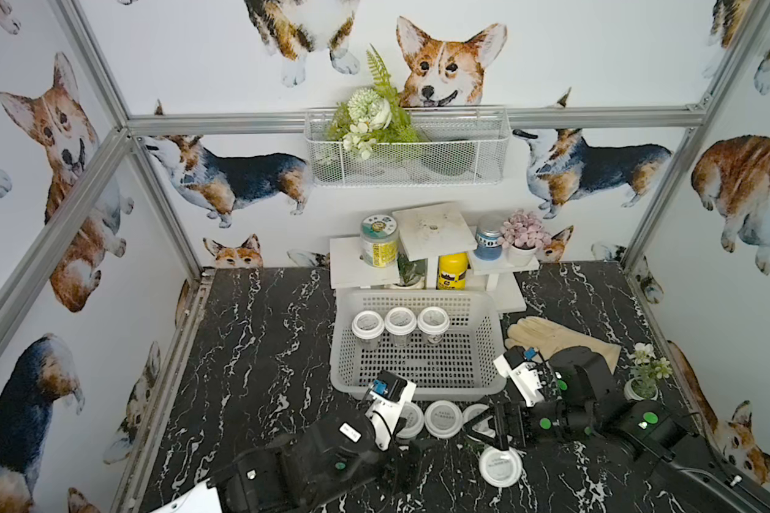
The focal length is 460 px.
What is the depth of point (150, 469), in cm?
90.1
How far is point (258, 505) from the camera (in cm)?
45.9
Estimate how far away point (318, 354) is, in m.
1.065
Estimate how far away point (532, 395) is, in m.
0.678
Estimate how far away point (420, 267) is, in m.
1.107
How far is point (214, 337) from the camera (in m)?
1.102
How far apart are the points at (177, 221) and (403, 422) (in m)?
0.806
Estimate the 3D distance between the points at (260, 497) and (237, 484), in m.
0.030
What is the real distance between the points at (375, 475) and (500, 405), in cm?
20.3
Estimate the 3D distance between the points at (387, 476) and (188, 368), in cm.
66.1
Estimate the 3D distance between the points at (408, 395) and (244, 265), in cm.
83.6
